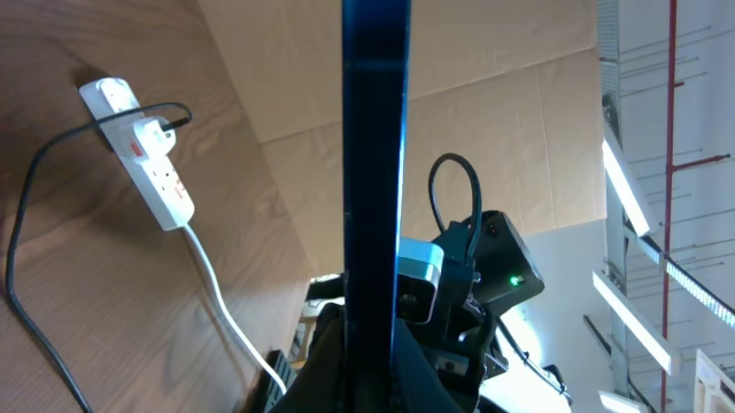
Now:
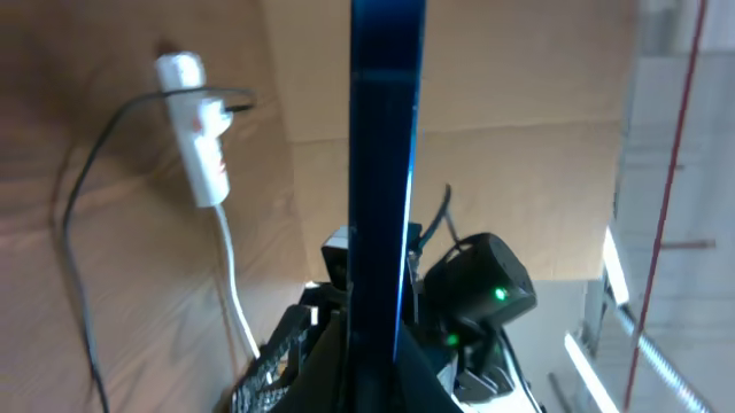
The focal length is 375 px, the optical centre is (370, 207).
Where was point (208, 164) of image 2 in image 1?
[163, 187]
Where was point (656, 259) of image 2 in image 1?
[670, 182]
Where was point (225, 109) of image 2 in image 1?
[164, 127]
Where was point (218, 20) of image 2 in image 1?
[148, 33]
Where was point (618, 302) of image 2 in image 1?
[639, 233]
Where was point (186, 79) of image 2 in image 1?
[116, 103]
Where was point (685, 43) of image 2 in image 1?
out of view
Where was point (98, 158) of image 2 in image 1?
[29, 206]
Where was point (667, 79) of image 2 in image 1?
out of view
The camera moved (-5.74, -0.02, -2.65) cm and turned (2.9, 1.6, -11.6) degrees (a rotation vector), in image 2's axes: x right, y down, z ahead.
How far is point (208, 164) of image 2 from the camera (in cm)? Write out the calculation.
In image 1: (163, 187)
Lens distortion: small
Without the rotation = (163, 187) rotated by (-2.9, -1.6, 11.6) degrees = (157, 163)
Disparity in x = 157 - 208 = -51 px
Pixels from centre = 157 - 370 = -213 px
Depth = (focal length * move right - pixels from centre * move ahead) / disparity = (375 * (-5.74) - (-213) * (-2.65)) / (-51) = (-2152.5 - 564.45) / (-51) = -2716.95 / (-51) = 53.3 cm
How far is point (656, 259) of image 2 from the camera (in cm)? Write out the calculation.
In image 1: (670, 182)
Lens distortion: small
Without the rotation = (670, 182) rotated by (-2.9, -1.6, 11.6) degrees = (651, 260)
Disparity in x = 651 - 656 = -5 px, too small to triangulate
Depth: about 318.2 cm
